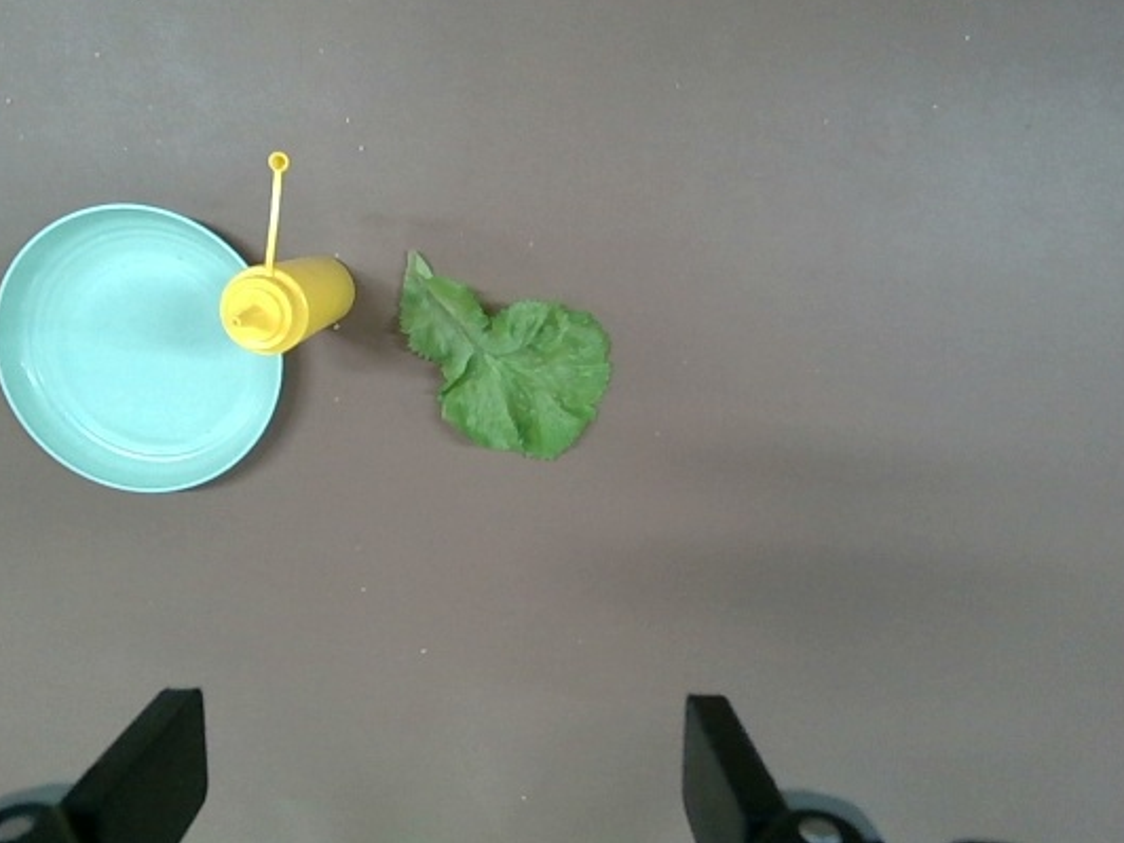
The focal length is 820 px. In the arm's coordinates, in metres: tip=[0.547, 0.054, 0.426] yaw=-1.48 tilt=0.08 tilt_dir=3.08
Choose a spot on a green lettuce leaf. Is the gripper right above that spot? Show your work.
Green lettuce leaf: pixel (527, 368)
Where the gripper would land: (491, 387)
Gap right in the image ~ 0.024 m
Gap up in the image ~ 0.012 m
Image right, in the arm's axes = (cos(yaw), sin(yaw)) = (cos(-1.48), sin(-1.48)) = (0.091, -0.996)
Image up, in the arm's axes = (-sin(yaw), cos(yaw)) = (0.996, 0.091)
Move = gap right * image right + gap up * image up = 0.024 * (0.091, -0.996) + 0.012 * (0.996, 0.091) = (0.014, -0.023) m
Target = tip + move = (0.547, 0.054) + (0.014, -0.023) = (0.561, 0.031) m
Length of the move = sqrt(0.014**2 + (-0.023)**2) = 0.027 m
Lined up (within 0.02 m)? 0.027 >= 0.02, so no
